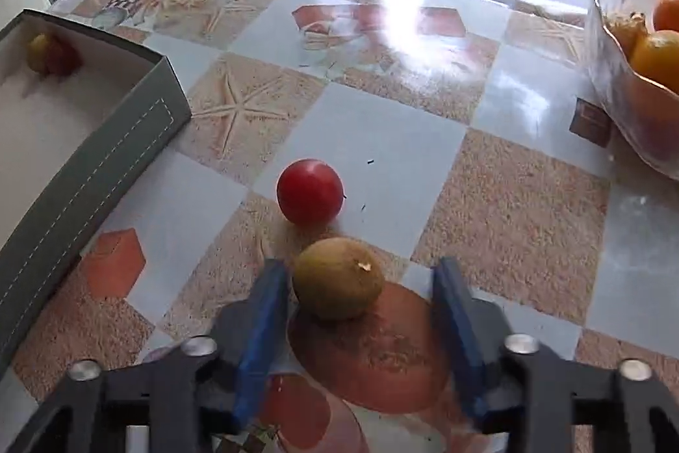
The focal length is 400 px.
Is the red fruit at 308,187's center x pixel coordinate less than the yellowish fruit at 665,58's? yes
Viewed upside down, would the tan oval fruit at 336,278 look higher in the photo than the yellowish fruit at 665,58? yes
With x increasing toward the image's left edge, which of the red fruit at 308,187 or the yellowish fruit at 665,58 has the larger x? the red fruit
